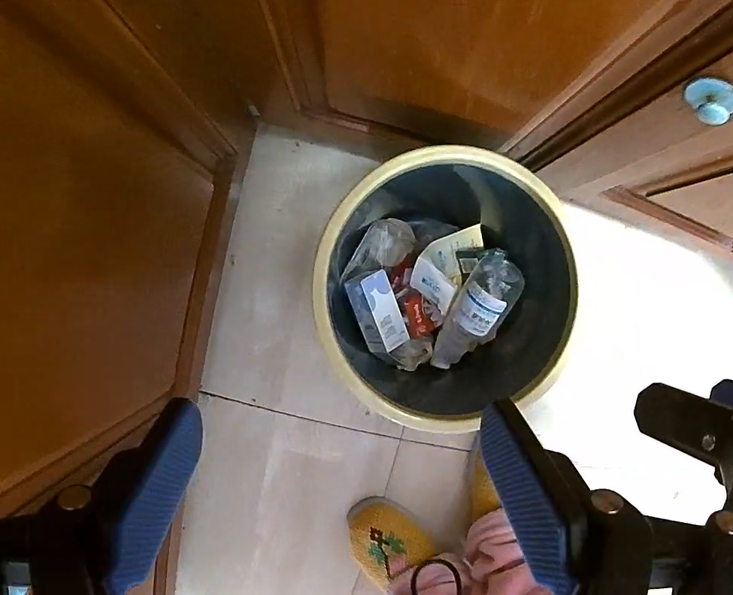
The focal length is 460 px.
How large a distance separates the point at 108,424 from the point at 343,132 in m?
0.403

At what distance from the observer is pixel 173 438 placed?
101 millimetres

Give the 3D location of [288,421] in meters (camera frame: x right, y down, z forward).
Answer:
(-0.100, 0.161, 0.585)

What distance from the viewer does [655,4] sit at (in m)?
0.170

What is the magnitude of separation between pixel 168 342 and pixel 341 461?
0.284 metres

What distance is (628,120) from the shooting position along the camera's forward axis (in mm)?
288

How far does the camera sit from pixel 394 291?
50.8cm

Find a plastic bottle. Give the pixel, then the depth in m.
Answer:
(477, 309), 0.464 m

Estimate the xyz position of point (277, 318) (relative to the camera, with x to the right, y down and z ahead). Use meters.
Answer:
(-0.112, 0.027, 0.576)

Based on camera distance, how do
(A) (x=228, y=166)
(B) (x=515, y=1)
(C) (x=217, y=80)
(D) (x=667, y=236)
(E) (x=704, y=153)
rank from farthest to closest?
(D) (x=667, y=236), (A) (x=228, y=166), (C) (x=217, y=80), (E) (x=704, y=153), (B) (x=515, y=1)

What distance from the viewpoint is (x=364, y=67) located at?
0.367 m

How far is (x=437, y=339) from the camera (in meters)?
0.509

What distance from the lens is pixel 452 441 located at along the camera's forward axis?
0.599 m

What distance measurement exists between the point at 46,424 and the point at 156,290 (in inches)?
7.04

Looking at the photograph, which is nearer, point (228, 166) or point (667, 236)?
point (228, 166)

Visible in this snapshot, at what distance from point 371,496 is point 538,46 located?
56.1cm

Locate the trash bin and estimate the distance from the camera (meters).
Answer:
[331, 260], 0.395 meters

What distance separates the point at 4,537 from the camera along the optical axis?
61 millimetres

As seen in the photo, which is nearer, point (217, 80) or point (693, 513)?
point (217, 80)
